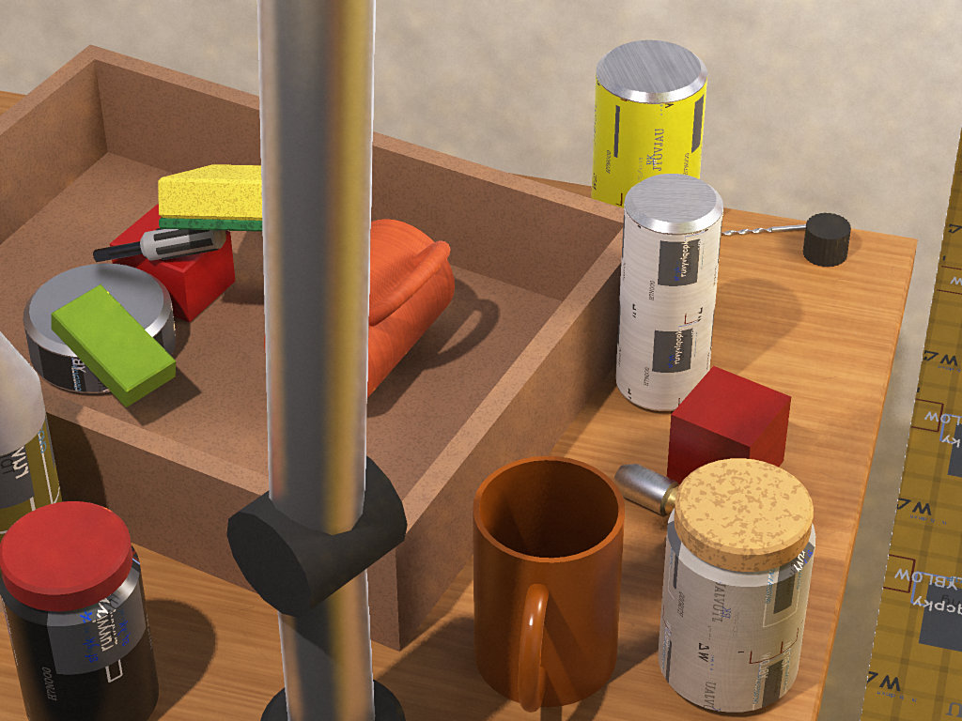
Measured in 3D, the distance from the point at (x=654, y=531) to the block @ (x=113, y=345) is 32 cm.
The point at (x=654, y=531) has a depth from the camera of 114 cm.
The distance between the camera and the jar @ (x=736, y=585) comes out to 98 cm.
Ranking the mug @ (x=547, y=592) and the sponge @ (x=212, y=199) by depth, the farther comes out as the sponge.
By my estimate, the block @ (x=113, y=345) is 118 cm from the camera.
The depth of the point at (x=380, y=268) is 120 cm.
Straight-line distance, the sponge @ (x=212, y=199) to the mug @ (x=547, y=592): 32 cm.
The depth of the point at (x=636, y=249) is 115 cm.
